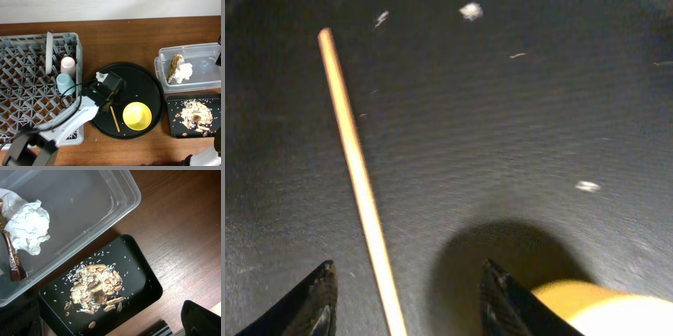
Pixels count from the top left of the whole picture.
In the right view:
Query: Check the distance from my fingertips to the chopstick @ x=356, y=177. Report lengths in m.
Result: 0.069
